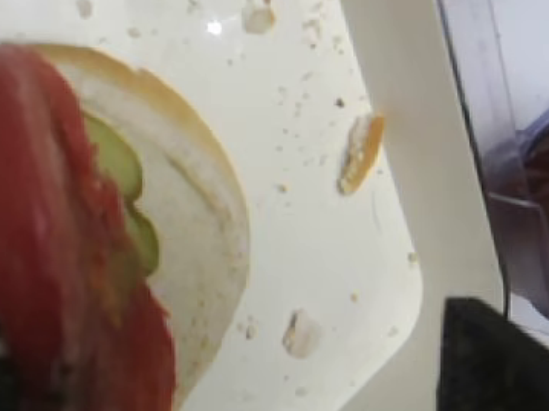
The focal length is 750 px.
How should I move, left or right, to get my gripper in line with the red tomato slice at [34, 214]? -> It's left for the red tomato slice at [34, 214].
